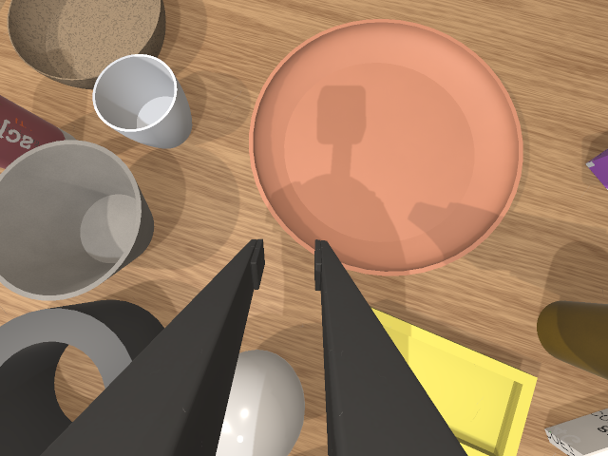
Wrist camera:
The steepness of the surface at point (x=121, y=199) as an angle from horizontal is 1 degree.
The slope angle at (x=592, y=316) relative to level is 88 degrees.
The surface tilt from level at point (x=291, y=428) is 53 degrees.
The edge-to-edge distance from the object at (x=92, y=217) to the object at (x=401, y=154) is 3.0 inches.
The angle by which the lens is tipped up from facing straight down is 9 degrees.
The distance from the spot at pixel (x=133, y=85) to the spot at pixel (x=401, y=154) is 8.9 inches.
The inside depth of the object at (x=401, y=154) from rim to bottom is 0.7 inches.
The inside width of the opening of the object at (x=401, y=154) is 8.1 inches.
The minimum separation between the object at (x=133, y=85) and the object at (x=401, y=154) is 2.0 inches.
